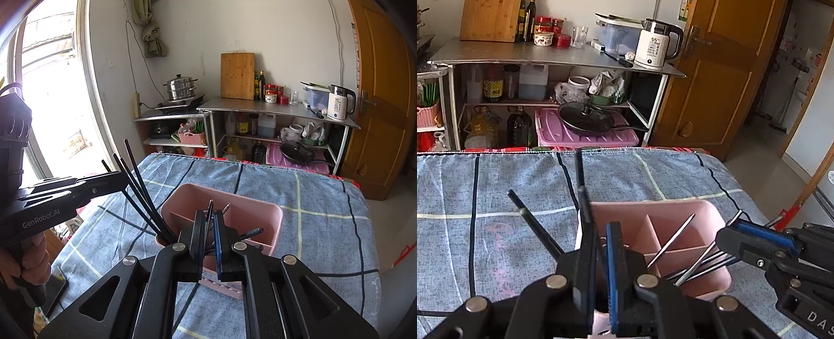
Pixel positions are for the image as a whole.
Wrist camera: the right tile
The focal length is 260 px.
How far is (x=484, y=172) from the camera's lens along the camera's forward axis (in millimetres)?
404

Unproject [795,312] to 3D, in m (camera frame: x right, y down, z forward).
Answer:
(0.091, 0.074, 0.098)

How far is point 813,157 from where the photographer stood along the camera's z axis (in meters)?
2.307

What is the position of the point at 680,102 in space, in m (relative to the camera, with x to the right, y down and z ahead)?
(0.341, -0.401, 1.517)

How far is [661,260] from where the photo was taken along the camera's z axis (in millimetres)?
231

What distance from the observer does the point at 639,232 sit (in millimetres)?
265

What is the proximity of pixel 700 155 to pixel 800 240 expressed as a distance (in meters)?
0.481

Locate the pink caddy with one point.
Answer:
[686,215]

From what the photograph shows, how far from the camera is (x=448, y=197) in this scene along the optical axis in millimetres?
341

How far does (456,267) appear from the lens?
25.9 centimetres

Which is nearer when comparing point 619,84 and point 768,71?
point 619,84

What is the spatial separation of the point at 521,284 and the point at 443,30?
142.5 centimetres

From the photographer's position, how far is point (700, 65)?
4.561ft

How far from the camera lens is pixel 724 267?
244 mm

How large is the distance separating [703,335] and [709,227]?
215 millimetres

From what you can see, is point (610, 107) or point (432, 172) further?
point (610, 107)

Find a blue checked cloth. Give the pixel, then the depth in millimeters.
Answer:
[435,245], 270 millimeters

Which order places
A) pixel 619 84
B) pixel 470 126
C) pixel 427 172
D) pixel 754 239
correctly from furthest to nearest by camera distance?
1. pixel 619 84
2. pixel 470 126
3. pixel 427 172
4. pixel 754 239

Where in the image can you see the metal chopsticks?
(673,238)

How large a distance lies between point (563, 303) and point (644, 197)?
39.8 centimetres
